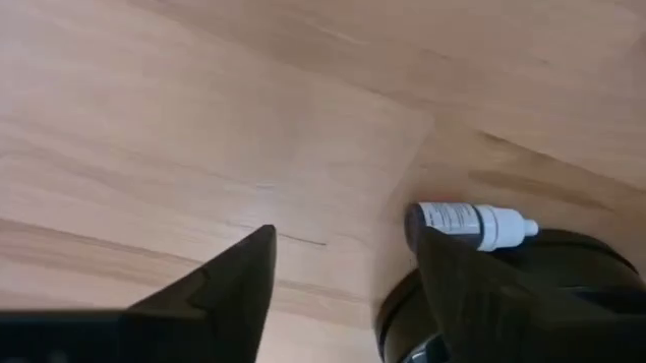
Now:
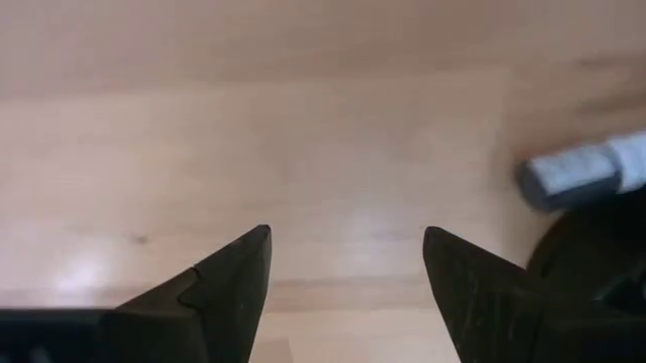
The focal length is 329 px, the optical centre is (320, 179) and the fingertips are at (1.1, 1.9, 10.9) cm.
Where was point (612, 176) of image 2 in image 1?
[478, 233]
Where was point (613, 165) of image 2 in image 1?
[480, 224]
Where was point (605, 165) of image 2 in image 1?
[474, 224]
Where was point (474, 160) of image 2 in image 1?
[379, 188]
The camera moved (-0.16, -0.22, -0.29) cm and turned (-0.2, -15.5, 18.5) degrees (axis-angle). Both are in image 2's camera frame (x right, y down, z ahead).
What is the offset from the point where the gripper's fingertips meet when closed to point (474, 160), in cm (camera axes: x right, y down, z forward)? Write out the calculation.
In image 1: (379, 188)
Lens distortion: small
Without the rotation = (379, 188) rotated by (0.2, 15.5, -18.5) degrees = (476, 151)
Shift in y = 151 - 160 = -9 px, too small to triangulate
Depth by eye ≈ 11.3 cm
Right of the camera = (x - centre x) · depth / focal length = (474 - 320) · 11.3 / 329 = 5.3 cm
Down from the camera = (y - centre y) · depth / focal length = (160 - 179) · 11.3 / 329 = -0.7 cm
From the fingertips = (right, down, depth) - fingertips = (5.3, -0.7, 11.3) - (1.1, 1.9, 10.9) = (4.2, -2.6, 0.4) cm
Between the fingers? no
